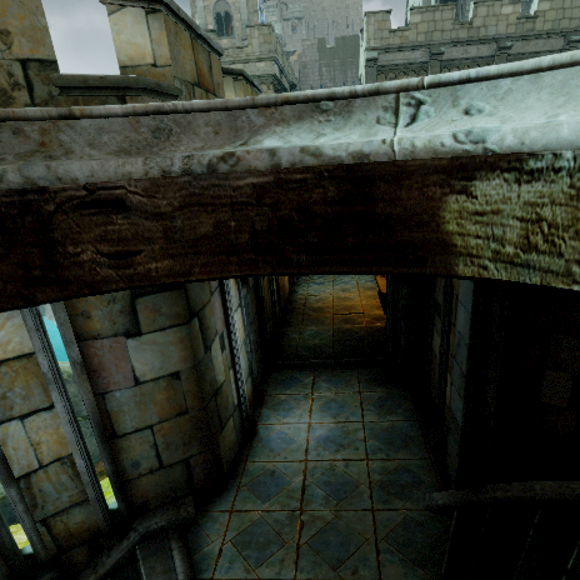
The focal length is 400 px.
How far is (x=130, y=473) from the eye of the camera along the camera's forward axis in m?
4.82

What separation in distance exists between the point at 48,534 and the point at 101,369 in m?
2.02

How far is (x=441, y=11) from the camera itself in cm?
2002

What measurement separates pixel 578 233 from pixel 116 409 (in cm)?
469

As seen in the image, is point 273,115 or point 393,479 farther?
point 393,479

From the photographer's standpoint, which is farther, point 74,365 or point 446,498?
point 446,498

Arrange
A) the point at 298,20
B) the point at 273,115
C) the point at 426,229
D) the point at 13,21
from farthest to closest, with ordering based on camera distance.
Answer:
the point at 298,20 → the point at 13,21 → the point at 273,115 → the point at 426,229

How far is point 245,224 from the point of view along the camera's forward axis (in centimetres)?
164

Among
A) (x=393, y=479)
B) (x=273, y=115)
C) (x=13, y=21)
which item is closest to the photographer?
(x=273, y=115)

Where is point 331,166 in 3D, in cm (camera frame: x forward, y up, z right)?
(150, 45, 16)

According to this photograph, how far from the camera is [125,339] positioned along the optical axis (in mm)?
4438

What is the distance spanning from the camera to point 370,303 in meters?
12.5

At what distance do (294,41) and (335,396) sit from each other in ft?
246

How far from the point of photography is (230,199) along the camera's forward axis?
1.61 meters

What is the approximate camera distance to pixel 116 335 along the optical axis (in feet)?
14.4

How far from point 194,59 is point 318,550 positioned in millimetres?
6175

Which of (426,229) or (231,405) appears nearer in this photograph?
(426,229)

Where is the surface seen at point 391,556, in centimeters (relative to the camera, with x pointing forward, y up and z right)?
(430, -307, 117)

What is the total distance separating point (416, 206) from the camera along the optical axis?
1.44 m

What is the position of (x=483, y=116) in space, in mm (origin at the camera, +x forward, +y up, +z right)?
(1284, 544, 614)

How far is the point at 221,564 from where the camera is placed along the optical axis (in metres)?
4.46

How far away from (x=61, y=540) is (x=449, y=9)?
2466cm

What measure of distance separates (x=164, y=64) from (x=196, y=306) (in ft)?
8.61
